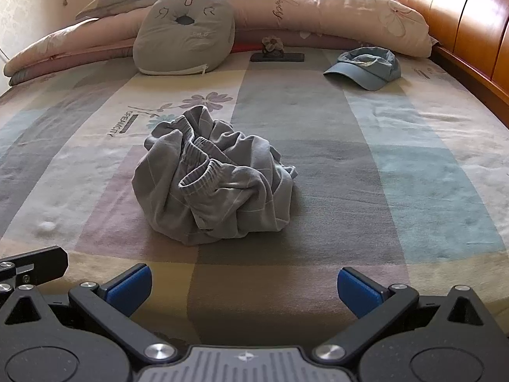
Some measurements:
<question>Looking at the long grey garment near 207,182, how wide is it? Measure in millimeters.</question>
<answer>About 175 mm.</answer>
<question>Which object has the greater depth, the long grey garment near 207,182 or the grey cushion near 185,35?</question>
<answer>The grey cushion.</answer>
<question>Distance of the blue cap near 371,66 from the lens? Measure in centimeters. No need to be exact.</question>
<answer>About 64 cm.</answer>
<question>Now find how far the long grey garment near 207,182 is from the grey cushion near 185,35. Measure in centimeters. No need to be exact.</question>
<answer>About 65 cm.</answer>
